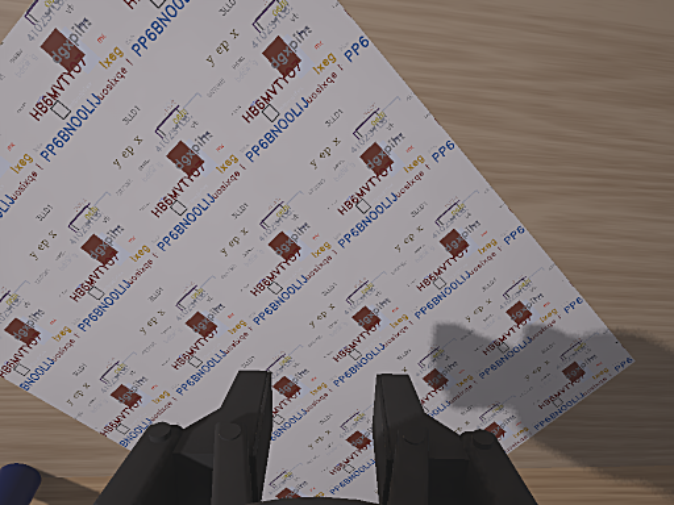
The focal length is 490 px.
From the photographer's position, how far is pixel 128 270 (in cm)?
20.1

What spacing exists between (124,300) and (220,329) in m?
0.04

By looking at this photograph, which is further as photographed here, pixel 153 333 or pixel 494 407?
pixel 494 407

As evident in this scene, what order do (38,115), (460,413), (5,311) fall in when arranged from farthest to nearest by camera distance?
(460,413)
(5,311)
(38,115)

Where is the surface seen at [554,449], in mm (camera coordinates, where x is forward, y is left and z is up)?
(274, -123, -111)

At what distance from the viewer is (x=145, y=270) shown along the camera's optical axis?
0.20 metres

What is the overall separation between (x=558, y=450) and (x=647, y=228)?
0.444 ft

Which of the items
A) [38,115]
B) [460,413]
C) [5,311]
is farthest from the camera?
[460,413]

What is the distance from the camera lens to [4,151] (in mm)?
176

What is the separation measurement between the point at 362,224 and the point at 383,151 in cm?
3.1

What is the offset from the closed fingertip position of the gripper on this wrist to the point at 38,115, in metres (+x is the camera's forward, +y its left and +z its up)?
(0.041, 0.102, 0.089)

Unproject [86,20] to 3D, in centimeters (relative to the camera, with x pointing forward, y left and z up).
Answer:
(16.3, 8.4, 7.8)

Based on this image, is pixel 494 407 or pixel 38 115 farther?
pixel 494 407

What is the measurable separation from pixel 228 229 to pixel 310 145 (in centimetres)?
4.8

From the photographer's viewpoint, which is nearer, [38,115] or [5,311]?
[38,115]

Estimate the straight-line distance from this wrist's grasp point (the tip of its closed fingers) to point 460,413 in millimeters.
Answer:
147

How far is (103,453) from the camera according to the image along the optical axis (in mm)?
238

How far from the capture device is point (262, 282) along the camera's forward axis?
21.0cm

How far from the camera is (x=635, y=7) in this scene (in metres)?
0.18

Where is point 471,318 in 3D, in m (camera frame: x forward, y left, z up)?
(0.231, -0.064, -0.032)

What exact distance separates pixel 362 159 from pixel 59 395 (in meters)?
0.17

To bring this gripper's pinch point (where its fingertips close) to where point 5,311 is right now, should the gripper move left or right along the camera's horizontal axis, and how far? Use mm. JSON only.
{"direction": "left", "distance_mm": 134}

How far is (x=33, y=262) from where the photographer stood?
19.5cm

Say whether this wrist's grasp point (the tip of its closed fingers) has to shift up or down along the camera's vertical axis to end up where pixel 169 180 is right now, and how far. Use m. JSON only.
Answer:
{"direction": "up", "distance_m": 0.068}

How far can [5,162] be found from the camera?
0.584ft

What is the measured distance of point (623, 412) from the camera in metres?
0.27

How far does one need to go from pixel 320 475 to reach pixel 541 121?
0.21m
